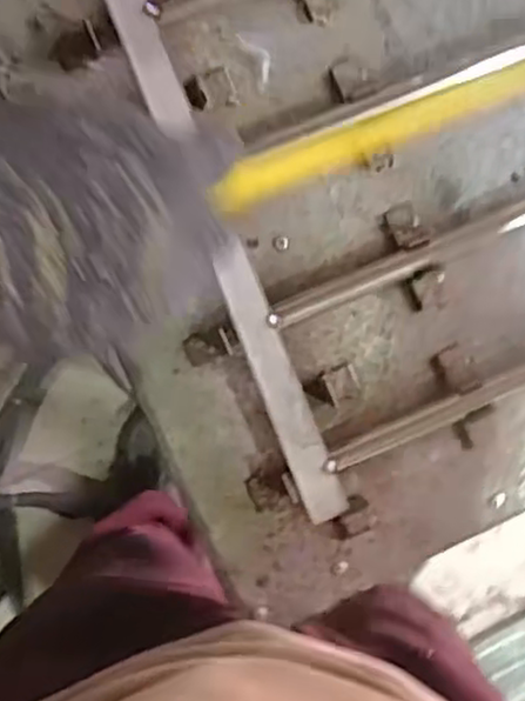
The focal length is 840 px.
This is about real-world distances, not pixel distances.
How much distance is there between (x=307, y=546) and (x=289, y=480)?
0.178ft

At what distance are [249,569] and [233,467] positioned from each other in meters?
0.068

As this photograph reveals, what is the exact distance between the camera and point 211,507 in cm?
55.0

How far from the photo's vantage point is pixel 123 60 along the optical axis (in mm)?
520

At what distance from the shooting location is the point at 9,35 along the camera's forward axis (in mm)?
516

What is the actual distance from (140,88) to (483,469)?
1.095ft

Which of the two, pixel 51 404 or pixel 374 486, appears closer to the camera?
pixel 374 486

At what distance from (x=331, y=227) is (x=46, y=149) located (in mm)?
284

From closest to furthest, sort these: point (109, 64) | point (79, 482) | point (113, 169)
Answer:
point (113, 169)
point (109, 64)
point (79, 482)

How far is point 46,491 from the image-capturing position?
1.349 meters

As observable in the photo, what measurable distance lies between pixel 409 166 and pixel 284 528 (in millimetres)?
250

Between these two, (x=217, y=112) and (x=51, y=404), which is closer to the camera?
(x=217, y=112)

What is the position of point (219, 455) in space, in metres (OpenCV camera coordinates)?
(-0.028, 0.068, 0.549)

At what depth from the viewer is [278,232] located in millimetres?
544

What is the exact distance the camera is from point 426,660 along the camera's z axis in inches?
27.18

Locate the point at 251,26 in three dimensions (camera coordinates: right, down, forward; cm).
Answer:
(-0.7, -20.5, 53.2)

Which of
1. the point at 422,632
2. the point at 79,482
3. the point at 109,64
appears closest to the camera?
the point at 109,64

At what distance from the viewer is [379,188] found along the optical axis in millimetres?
548

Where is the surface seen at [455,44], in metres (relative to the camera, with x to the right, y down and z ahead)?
(0.128, -0.203, 0.553)

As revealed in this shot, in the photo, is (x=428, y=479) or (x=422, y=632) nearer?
(x=428, y=479)

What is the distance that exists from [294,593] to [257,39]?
1.175 ft

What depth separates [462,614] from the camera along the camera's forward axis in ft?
4.906

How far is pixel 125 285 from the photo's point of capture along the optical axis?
0.297m
